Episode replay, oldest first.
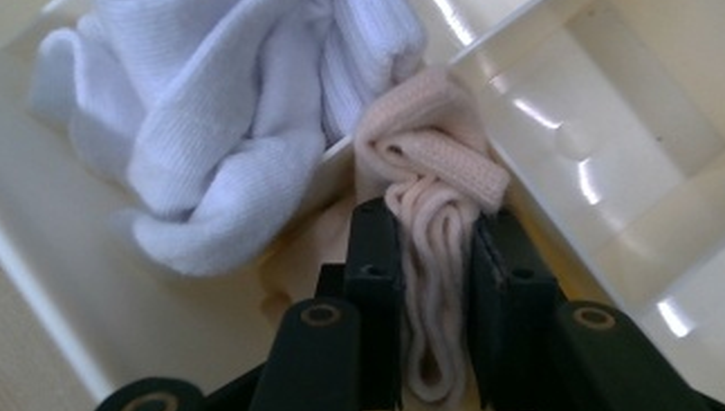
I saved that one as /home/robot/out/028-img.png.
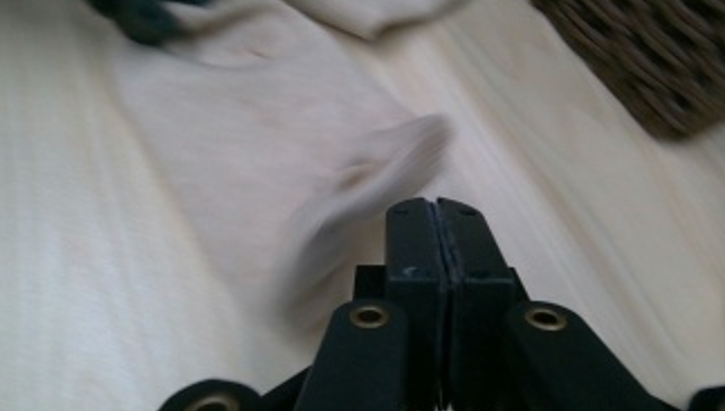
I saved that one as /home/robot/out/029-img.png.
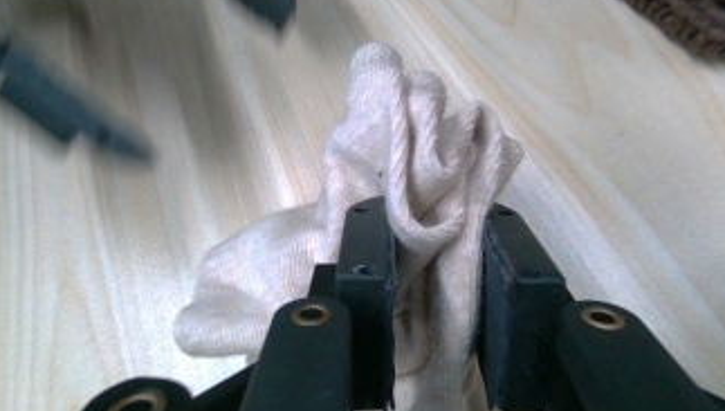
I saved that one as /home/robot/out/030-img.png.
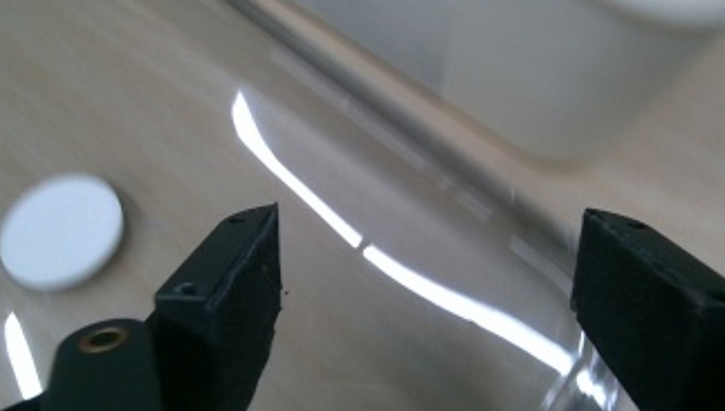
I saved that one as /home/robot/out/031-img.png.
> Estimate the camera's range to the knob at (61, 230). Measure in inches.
6.1
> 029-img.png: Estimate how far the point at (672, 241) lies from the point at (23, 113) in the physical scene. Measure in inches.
8.9
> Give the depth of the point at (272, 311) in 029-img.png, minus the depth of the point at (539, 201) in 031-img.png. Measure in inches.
-0.9
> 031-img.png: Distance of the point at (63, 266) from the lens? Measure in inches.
5.9
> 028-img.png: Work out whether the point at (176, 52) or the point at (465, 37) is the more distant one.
point at (465, 37)
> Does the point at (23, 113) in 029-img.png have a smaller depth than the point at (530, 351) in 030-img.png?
No
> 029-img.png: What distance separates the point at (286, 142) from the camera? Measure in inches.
6.7
